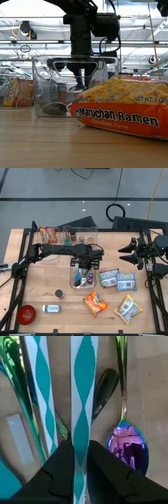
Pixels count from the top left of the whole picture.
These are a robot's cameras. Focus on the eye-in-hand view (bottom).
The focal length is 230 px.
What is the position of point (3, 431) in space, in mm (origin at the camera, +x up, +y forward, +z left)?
(-8, 148, 54)

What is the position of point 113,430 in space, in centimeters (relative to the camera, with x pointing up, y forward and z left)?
(-0.7, 15.8, -1.9)

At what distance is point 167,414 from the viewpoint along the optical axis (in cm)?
16.5

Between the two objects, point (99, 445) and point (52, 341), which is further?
point (52, 341)

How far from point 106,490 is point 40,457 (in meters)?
0.093

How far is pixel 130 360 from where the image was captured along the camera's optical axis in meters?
0.145

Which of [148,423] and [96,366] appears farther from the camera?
[148,423]

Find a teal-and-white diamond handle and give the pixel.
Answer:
(85,356)

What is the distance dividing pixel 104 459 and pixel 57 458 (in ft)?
0.055

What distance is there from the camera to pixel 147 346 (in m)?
0.143

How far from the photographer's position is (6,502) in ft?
0.113

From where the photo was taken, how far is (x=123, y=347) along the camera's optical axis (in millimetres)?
138

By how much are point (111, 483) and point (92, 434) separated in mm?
93

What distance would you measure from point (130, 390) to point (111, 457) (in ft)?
0.252

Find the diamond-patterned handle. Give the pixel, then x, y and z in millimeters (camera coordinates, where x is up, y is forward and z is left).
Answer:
(80, 464), at (-19, 101, 2)

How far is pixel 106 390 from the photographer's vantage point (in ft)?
0.468

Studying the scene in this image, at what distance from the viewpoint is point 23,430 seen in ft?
0.487

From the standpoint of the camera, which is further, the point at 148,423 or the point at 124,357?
the point at 148,423

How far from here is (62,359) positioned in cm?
13.4
